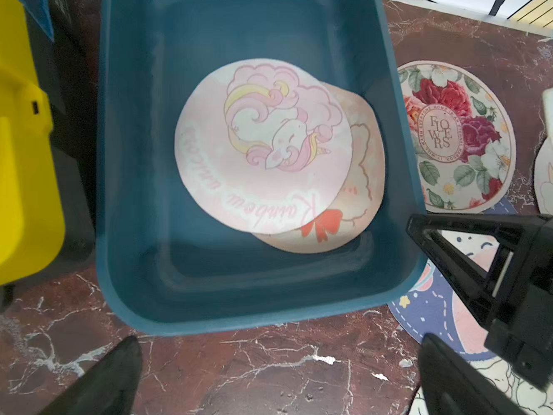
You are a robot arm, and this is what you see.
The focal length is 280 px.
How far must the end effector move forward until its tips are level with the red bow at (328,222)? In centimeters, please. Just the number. 16.4
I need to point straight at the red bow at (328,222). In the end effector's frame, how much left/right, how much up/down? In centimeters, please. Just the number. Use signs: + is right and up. [+4.8, -6.3]
